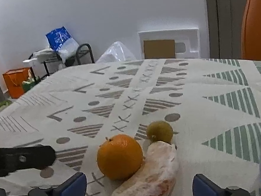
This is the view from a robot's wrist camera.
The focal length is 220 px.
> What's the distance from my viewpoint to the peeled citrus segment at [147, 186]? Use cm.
around 17.1 cm
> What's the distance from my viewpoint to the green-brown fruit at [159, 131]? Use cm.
around 22.6 cm
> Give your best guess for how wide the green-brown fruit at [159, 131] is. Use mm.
around 29 mm
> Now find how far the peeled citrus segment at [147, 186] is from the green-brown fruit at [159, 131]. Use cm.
around 7.1 cm
